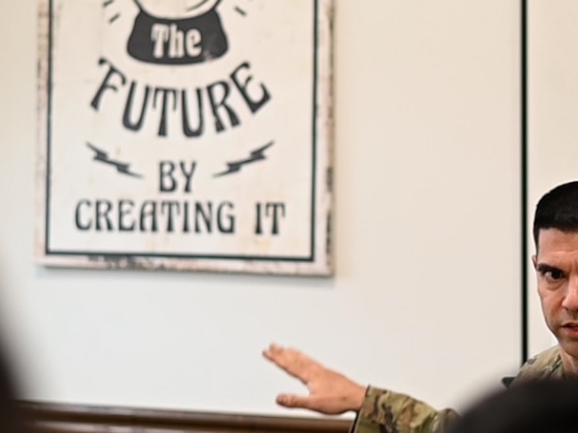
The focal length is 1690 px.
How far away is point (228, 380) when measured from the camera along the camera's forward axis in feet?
13.9

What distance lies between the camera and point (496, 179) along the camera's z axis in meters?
3.94

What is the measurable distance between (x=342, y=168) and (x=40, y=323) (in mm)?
947

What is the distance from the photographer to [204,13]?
426 cm

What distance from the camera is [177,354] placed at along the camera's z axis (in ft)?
14.1

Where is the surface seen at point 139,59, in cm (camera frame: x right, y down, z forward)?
(-38, -40, 434)

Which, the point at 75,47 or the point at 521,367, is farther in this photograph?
the point at 75,47

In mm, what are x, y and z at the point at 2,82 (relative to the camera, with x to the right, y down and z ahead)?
(-755, -355, 4529)

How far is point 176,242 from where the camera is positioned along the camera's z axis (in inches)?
169

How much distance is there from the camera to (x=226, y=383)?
4.25m

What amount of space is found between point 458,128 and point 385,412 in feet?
4.08

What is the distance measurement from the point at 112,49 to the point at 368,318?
973 millimetres

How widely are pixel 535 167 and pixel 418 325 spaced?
0.48 metres

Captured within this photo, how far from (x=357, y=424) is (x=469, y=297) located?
3.70 feet

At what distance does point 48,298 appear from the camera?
14.7 ft

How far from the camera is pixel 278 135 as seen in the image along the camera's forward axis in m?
4.17

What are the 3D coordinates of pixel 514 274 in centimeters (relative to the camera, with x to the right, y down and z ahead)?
(52, 14, 391)

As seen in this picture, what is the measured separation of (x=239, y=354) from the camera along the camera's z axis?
167 inches

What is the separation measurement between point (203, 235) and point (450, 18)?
2.71ft
